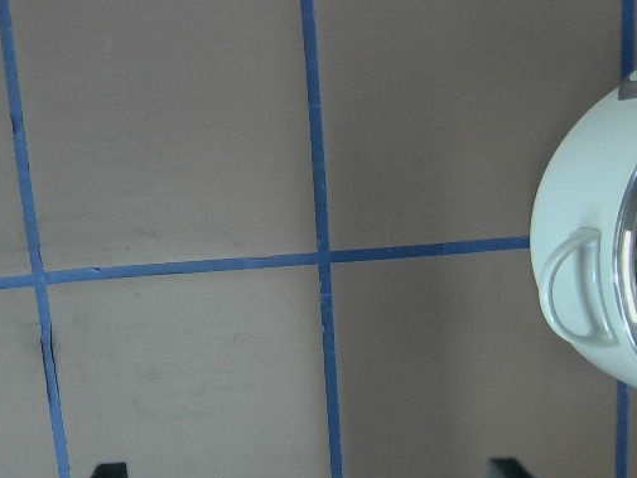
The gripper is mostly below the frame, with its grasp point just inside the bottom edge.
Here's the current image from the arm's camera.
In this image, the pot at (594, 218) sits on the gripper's right.
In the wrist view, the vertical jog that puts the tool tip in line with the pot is 6 cm up.
